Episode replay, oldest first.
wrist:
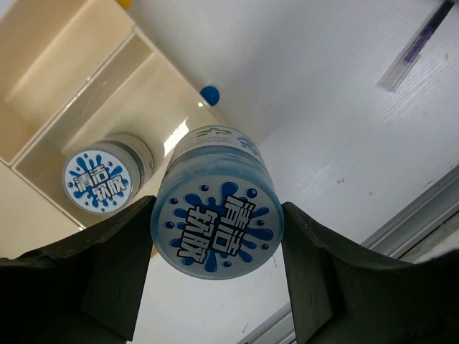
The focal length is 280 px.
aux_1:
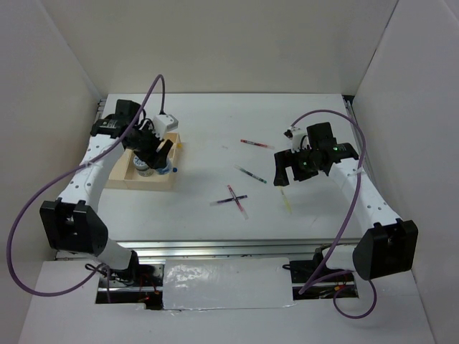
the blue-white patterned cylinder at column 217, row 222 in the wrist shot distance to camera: 12.6 cm
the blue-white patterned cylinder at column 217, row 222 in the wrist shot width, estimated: 5.8 cm
